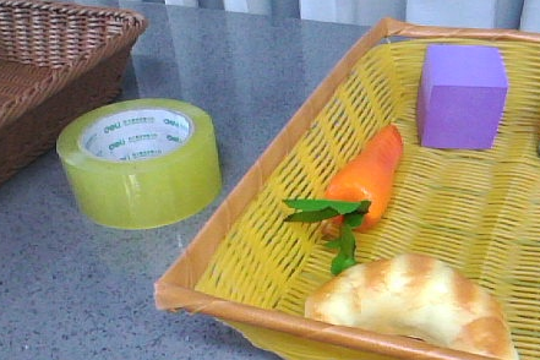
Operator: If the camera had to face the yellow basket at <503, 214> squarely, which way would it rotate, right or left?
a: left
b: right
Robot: b
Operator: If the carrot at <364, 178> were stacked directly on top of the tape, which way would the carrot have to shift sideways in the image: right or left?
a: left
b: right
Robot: a
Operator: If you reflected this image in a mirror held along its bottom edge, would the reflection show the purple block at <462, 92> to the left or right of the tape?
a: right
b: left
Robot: a
